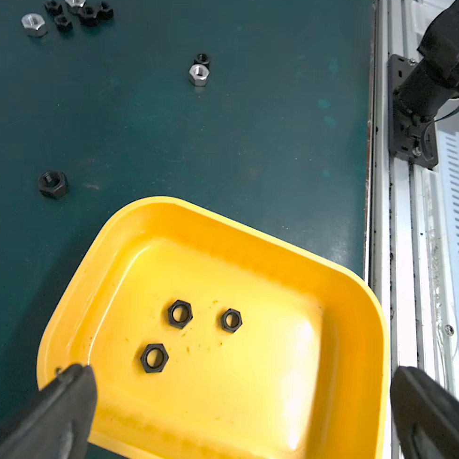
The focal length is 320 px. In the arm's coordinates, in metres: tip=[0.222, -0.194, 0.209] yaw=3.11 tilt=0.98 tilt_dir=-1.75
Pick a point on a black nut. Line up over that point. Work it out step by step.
Black nut: pixel (156, 348)
Where the gripper would land: (193, 386)
Gap right in the image ≈ -0.033 m
Gap up in the image ≈ 0.026 m
Image right, in the arm's axes = (cos(yaw), sin(yaw)) = (cos(3.11), sin(3.11)) = (-1.000, 0.032)
Image up, in the arm's axes = (-sin(yaw), cos(yaw)) = (-0.032, -1.000)
Move = gap right × image right + gap up × image up = -0.033 × (-1.000, 0.032) + 0.026 × (-0.032, -1.000) = (0.032, -0.027) m
New position = tip + move = (0.222, -0.194) + (0.032, -0.027) = (0.254, -0.221) m
Length of the move = √(0.032² + (-0.027)²) = 0.042 m
Lined up to begin with (within 0.02 m)? 0.042 ≥ 0.02, so no
